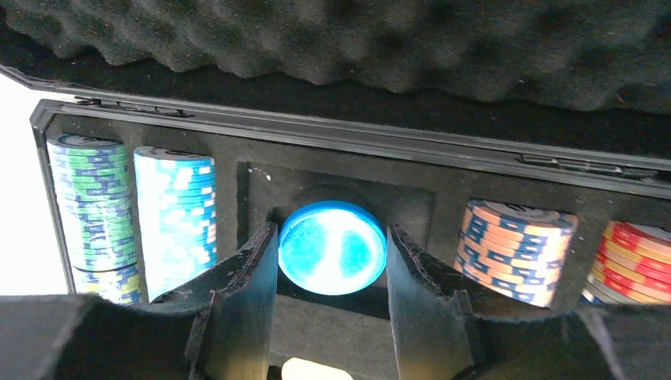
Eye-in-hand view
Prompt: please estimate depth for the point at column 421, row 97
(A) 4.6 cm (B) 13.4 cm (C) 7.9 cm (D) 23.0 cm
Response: (B) 13.4 cm

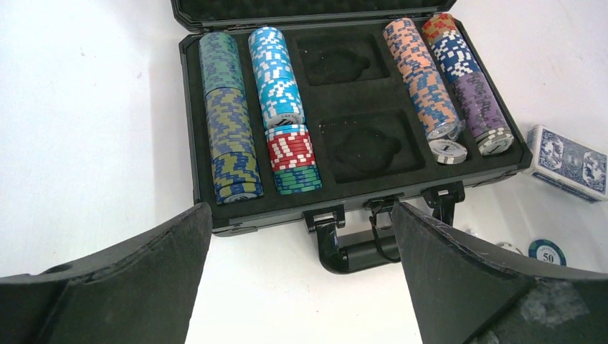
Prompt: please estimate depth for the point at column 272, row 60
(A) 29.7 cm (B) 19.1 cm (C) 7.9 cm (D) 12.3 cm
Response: (A) 29.7 cm

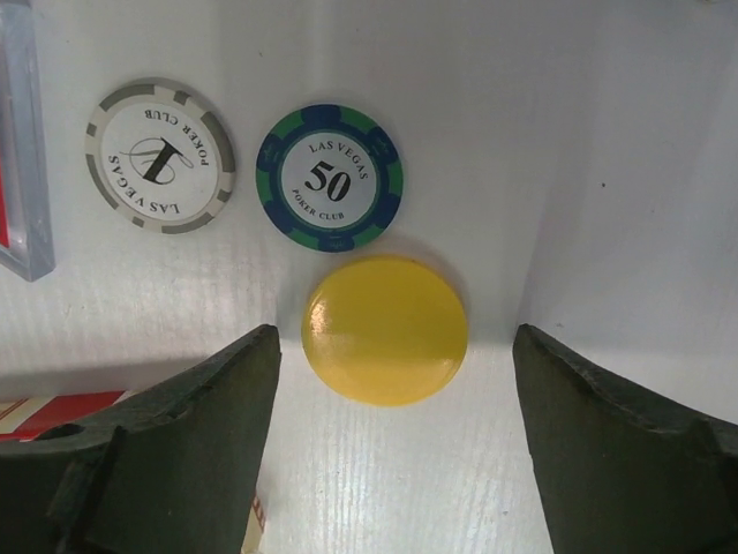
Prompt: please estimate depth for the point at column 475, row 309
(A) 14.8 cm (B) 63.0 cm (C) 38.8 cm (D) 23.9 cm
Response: (A) 14.8 cm

